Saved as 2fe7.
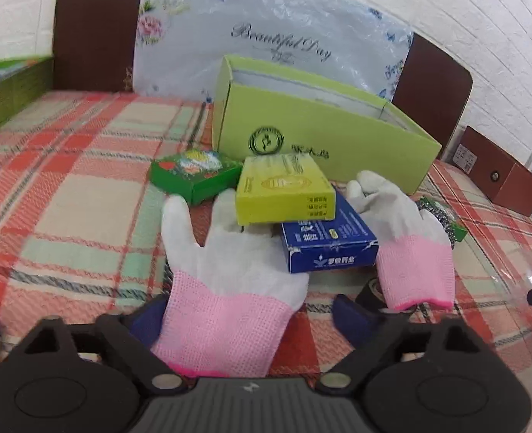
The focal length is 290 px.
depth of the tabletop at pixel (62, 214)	180 millimetres
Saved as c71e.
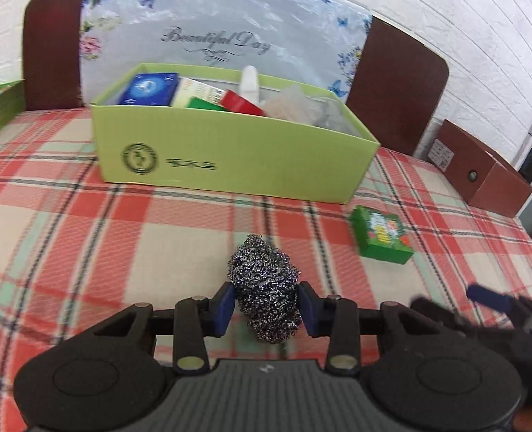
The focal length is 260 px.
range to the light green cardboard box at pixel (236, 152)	226 millimetres
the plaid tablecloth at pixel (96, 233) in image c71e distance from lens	188 millimetres
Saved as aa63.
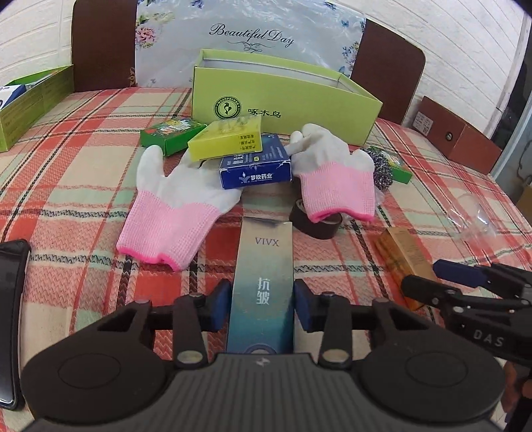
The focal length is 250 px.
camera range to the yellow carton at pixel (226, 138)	201 millimetres
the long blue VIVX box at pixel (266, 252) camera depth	153 millimetres
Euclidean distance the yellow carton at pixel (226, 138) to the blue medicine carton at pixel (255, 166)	43 millimetres
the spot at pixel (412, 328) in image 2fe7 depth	83 millimetres
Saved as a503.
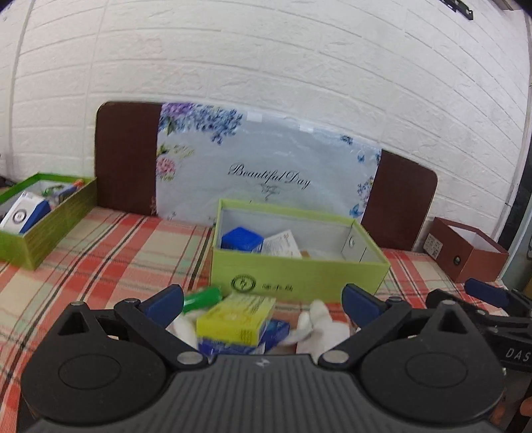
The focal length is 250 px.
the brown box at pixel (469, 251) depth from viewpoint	447 millimetres
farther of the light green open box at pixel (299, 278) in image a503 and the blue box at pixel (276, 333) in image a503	The light green open box
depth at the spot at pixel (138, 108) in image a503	418 millimetres
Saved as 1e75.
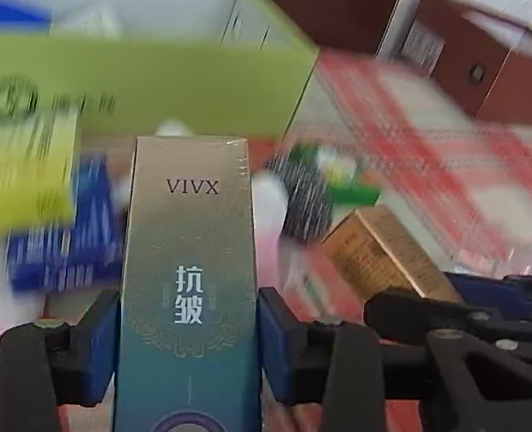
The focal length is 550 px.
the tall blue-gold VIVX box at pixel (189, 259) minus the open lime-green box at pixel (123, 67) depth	-207 millimetres
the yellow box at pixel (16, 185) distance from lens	250 millimetres
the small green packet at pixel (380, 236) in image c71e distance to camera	240 millimetres
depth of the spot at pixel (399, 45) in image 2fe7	423 millimetres
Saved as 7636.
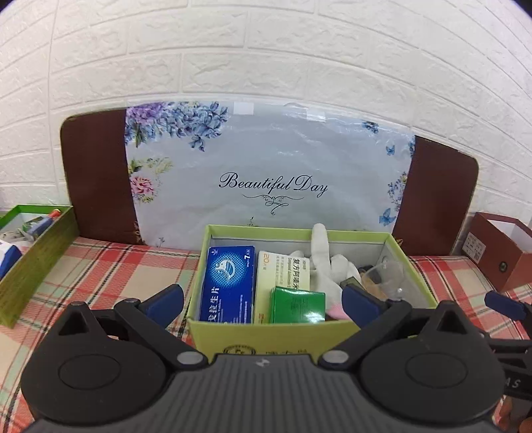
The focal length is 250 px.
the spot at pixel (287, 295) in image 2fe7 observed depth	152 millimetres
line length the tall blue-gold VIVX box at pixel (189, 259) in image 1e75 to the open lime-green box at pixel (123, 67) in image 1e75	246 millimetres
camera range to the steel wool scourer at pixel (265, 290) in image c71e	134 millimetres
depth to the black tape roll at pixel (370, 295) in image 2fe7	185 millimetres
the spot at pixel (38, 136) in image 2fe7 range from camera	248 millimetres
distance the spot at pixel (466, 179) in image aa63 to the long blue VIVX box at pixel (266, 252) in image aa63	598 millimetres
